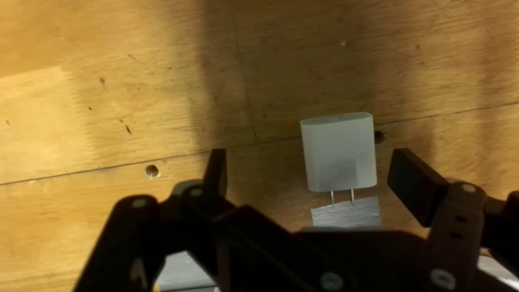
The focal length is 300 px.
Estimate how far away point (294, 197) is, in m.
0.213
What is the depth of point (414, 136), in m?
0.194
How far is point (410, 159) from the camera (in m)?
0.143
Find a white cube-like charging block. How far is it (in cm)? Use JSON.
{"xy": [337, 135], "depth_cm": 16.1}
